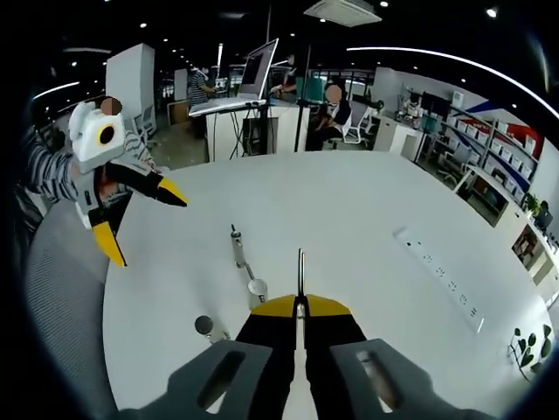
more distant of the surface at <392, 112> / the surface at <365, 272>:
the surface at <392, 112>
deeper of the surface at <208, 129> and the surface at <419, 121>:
the surface at <419, 121>
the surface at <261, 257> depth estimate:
0.28 m
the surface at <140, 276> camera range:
0.21 m
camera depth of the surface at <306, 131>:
2.07 m
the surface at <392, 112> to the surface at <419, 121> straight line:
1.53 m
